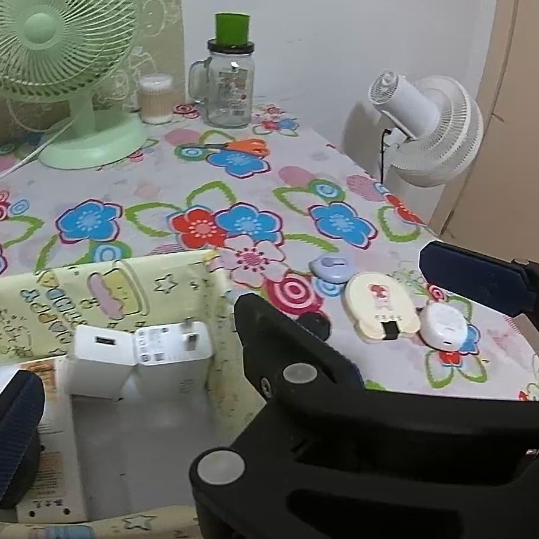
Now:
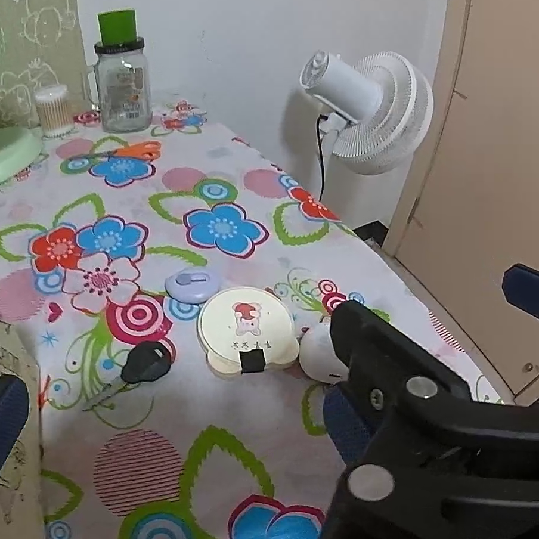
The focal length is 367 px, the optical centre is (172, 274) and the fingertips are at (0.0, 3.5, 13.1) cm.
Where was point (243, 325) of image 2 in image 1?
[379, 302]
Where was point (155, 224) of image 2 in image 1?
[286, 214]
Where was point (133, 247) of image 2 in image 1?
[272, 232]
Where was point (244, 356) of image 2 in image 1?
[385, 326]
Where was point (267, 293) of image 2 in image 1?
[390, 278]
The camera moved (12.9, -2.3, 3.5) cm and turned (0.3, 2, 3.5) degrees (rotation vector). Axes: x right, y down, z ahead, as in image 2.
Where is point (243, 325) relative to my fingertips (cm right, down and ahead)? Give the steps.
Same point in image 1: (379, 302)
Lens distortion: too large to triangulate
Estimated depth ~ 27.4 cm
Right of the camera = (x - centre x) * depth / focal length = (243 - 172) * 27.4 / 367 = 5.3 cm
Down from the camera = (y - centre y) * depth / focal length = (325 - 274) * 27.4 / 367 = 3.8 cm
Offset = (right, down, depth) - fingertips = (5.3, 3.8, 27.4) - (0.0, 3.5, 13.1) = (5.3, 0.3, 14.3) cm
Between the fingers? no
